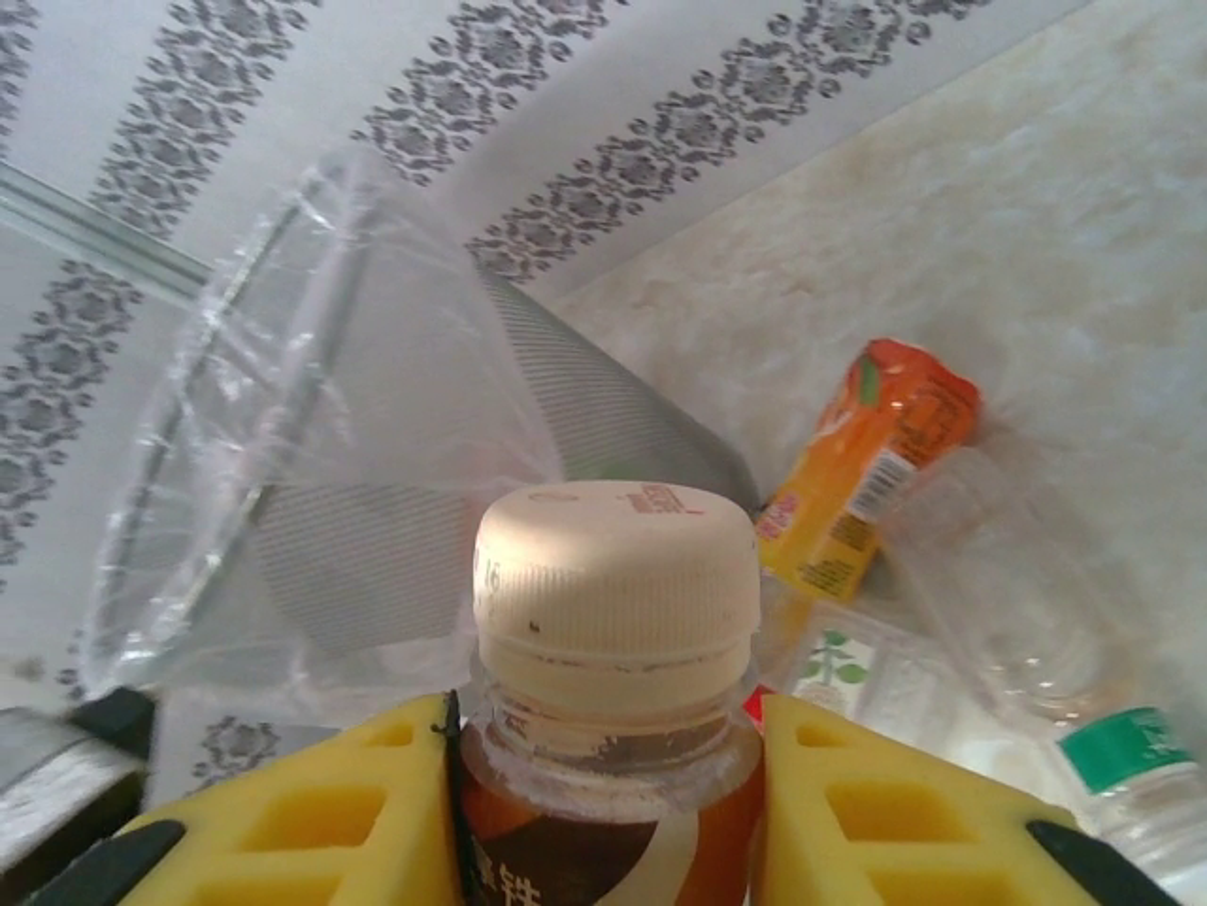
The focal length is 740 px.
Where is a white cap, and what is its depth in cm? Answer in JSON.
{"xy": [613, 586], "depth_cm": 6.9}
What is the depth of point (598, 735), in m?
0.071
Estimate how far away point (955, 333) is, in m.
0.393
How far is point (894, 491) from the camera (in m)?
0.339
